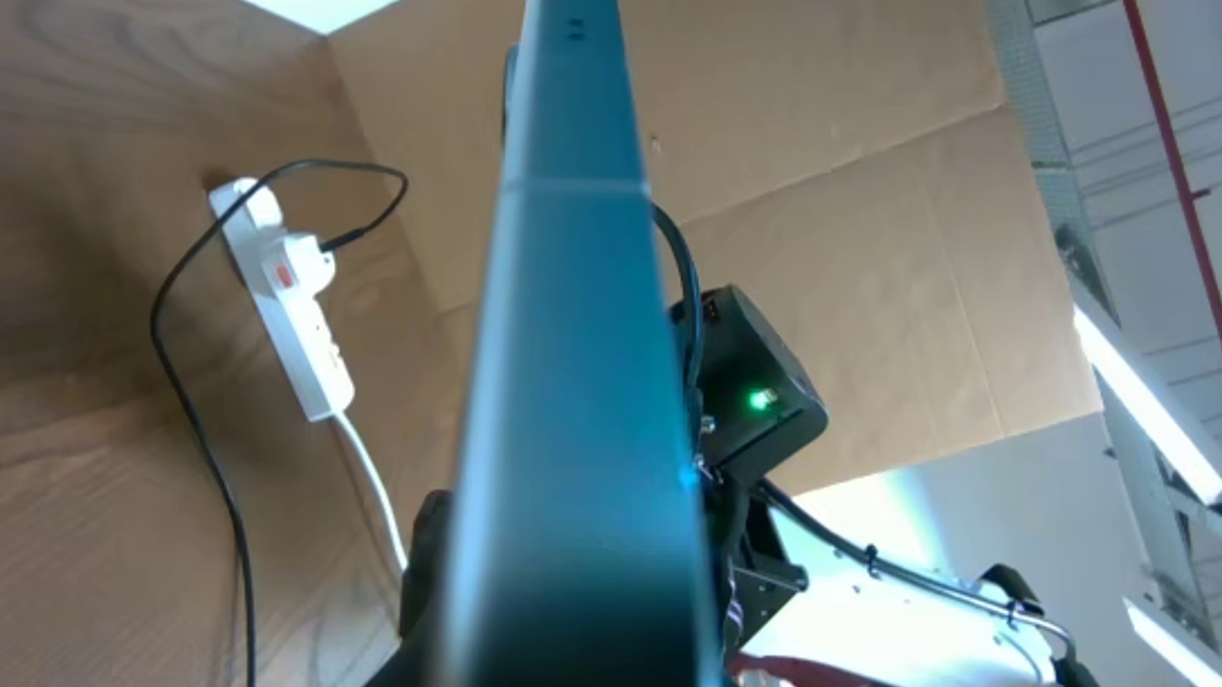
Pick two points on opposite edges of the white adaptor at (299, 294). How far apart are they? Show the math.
Real size ≈ 19.2 cm
Endpoints: (254, 195), (349, 401)
Size in the image = sqrt((349 - 254)^2 + (401 - 195)^2) = 227 px
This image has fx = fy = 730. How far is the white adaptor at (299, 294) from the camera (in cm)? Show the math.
Depth = focal length * real size / size in the image = 730 * 19.2 / 227 = 61.7 cm
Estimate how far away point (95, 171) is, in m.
0.47
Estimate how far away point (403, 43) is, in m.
0.97
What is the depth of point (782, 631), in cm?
32.3
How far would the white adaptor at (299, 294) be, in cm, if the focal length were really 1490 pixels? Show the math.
Depth = focal length * real size / size in the image = 1490 * 19.2 / 227 = 126.0 cm
